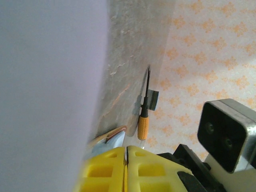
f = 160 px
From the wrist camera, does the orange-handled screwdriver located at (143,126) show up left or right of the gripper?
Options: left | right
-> right
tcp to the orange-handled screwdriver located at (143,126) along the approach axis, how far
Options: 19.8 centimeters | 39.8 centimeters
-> 19.8 centimeters
